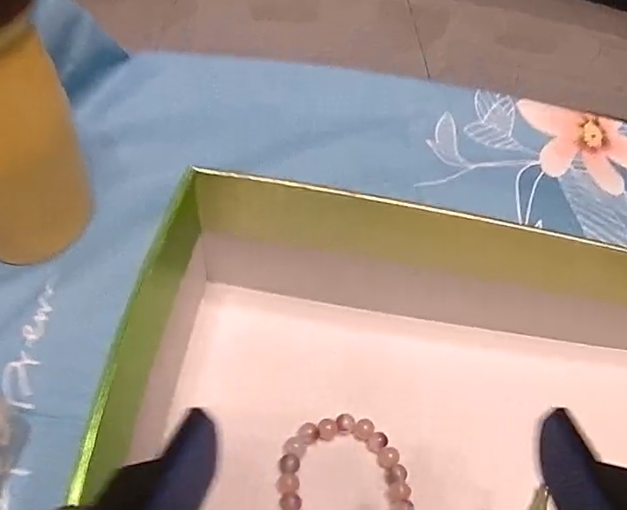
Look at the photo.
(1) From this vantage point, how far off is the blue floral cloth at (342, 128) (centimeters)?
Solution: about 32.1 centimeters
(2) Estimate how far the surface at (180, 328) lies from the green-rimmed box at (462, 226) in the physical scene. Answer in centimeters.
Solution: about 11.6 centimeters
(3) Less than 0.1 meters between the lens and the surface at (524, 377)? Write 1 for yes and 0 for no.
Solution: 0
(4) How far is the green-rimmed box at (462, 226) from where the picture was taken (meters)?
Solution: about 0.190 meters
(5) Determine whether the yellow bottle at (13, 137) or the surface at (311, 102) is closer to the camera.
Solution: the yellow bottle at (13, 137)
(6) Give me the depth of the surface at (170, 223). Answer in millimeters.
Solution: about 176 millimeters
